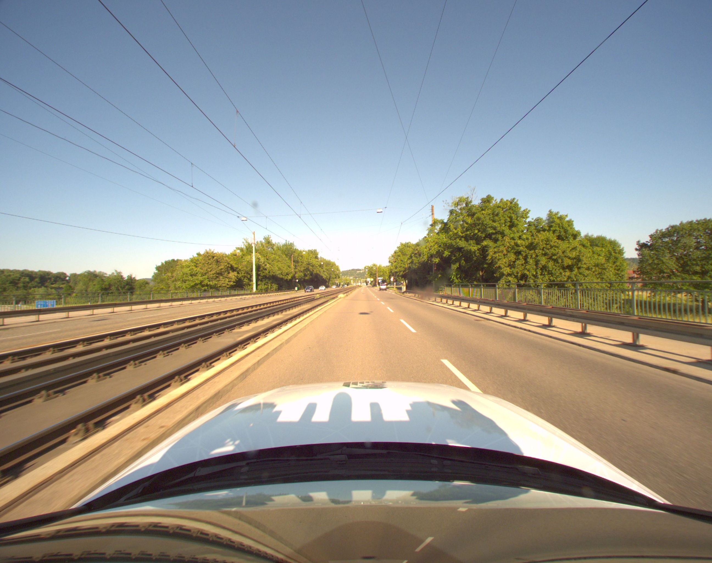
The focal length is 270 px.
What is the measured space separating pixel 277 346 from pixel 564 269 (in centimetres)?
2349

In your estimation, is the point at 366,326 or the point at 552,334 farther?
the point at 366,326

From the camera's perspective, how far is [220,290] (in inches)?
1729

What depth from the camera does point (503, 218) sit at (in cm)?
2593

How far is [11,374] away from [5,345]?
206 inches

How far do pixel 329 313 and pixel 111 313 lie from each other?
15.4 meters

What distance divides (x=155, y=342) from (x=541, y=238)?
24.2m

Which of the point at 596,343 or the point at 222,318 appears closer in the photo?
the point at 596,343

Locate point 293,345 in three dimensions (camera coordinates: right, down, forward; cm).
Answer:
(-164, 158, 647)

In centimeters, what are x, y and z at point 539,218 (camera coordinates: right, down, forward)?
(1667, -561, 2480)

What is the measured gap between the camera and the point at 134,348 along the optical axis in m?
6.00

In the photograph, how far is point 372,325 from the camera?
9702mm

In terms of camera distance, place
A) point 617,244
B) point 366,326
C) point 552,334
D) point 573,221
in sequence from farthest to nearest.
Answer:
1. point 617,244
2. point 573,221
3. point 366,326
4. point 552,334

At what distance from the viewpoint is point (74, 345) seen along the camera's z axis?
6932mm

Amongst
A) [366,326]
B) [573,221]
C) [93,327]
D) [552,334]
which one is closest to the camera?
[552,334]

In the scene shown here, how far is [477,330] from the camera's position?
8.38m

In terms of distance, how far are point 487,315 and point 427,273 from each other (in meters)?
29.9

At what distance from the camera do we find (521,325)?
29.6ft

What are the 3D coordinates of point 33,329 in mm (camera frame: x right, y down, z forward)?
(-13902, 2082, 11316)

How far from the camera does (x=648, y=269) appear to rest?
1750 inches

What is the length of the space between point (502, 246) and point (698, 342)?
2151cm

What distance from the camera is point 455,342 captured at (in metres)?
6.69

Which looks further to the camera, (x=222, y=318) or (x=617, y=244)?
(x=617, y=244)
